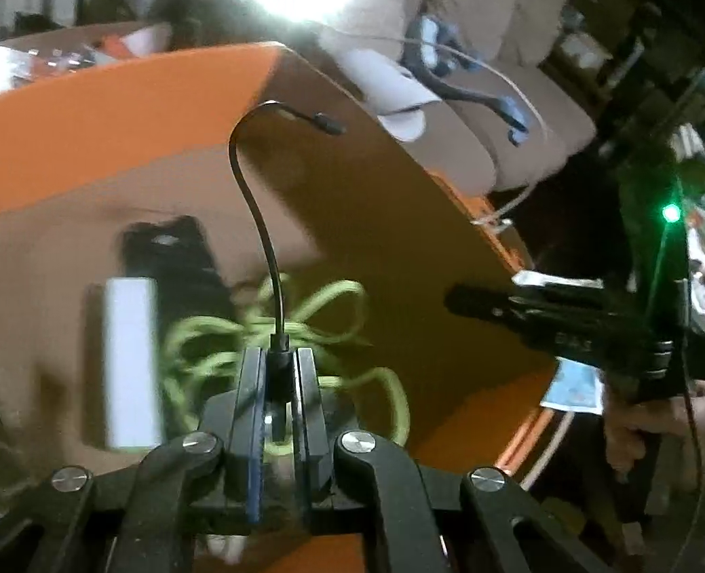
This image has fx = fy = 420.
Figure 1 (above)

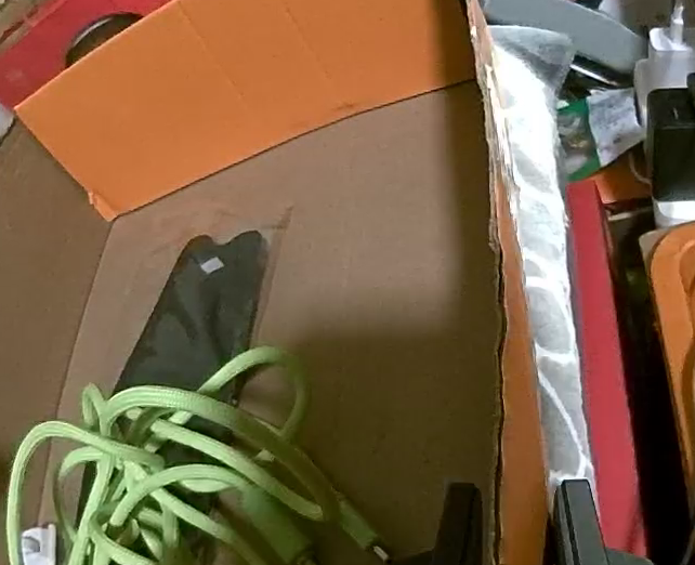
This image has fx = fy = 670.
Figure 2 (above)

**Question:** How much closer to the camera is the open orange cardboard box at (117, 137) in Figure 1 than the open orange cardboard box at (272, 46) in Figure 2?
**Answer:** 1.8in

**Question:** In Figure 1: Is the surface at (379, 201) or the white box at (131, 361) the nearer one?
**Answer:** the white box at (131, 361)

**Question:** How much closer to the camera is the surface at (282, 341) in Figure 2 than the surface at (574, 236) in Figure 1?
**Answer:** 61.8in

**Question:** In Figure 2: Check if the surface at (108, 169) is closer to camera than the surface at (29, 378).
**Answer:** no

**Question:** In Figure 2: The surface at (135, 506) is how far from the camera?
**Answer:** 7.8in

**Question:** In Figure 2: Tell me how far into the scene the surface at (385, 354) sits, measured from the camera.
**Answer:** 8.9in

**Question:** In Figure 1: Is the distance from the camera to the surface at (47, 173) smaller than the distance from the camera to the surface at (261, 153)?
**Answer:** yes

